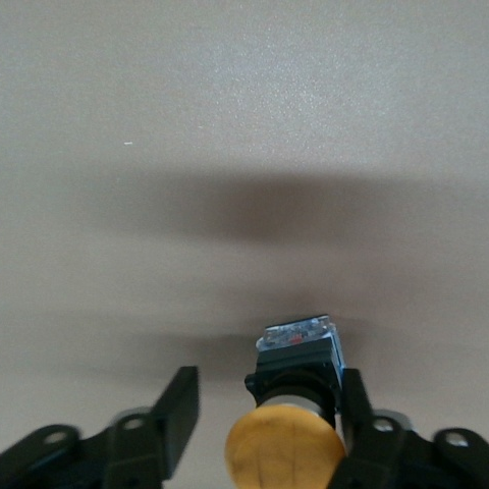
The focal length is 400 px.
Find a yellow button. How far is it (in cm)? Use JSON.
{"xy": [280, 447], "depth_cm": 12.0}
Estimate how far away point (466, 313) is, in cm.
19.2
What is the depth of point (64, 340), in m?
0.199
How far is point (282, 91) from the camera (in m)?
0.171
